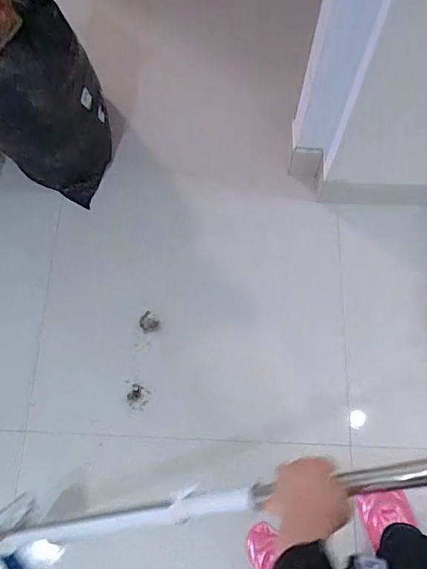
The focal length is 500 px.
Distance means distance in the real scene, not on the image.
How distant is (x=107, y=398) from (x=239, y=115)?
1.239 m

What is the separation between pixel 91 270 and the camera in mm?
1322

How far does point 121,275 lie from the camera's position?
52.16 inches

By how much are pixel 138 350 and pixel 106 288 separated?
7.22 inches

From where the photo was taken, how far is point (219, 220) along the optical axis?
1.406 m

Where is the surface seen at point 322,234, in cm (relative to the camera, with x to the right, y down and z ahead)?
(30.2, -13.5, 142.6)

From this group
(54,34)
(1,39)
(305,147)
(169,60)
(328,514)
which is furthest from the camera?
(169,60)

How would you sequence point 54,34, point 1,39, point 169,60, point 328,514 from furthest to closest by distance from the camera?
point 169,60 > point 54,34 > point 1,39 > point 328,514

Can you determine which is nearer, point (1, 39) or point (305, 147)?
point (1, 39)

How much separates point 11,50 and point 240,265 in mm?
727

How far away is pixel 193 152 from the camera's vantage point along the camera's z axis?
6.754 ft

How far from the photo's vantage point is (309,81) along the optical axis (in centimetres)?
124.9

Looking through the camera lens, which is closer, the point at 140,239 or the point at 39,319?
the point at 39,319

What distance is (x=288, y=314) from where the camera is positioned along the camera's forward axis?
4.510 feet

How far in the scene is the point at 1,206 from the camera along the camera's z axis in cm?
130.0

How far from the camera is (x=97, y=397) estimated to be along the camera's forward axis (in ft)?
3.931

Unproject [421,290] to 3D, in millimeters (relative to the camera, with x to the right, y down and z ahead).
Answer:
(566, 19, 1390)

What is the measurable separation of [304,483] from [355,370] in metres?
0.882

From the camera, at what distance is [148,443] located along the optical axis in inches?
46.18

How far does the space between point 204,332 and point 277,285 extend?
9.61 inches

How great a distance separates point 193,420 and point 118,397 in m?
0.194

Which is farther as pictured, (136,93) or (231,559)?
(136,93)

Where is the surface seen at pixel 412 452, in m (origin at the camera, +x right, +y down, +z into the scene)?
(0.457, 0.386, 1.127)
